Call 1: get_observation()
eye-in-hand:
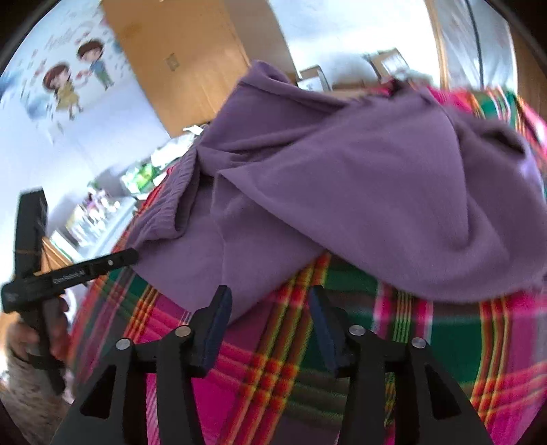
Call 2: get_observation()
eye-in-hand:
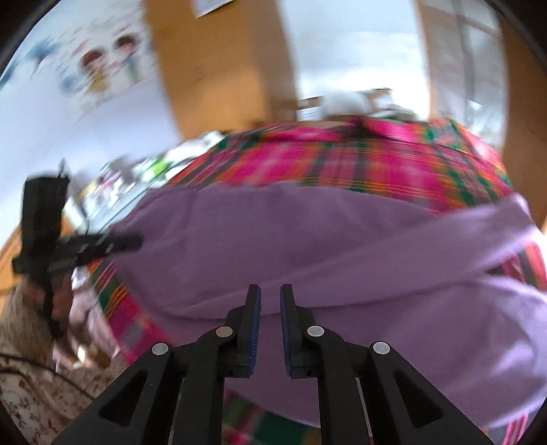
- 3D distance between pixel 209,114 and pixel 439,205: 137.8 cm
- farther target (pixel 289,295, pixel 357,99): pixel 357,99
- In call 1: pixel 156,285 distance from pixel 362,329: 18.8 cm
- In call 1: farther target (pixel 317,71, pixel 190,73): pixel 317,71
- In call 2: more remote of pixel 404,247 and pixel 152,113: pixel 152,113
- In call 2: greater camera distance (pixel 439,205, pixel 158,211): pixel 158,211
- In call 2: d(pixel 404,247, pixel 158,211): 33.3 cm
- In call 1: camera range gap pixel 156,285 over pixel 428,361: 13.4 cm
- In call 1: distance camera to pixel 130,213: 73.9 cm
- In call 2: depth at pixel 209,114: 118.4 cm
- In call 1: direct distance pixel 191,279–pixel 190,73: 114.8 cm
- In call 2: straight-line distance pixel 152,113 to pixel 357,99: 148.9 cm
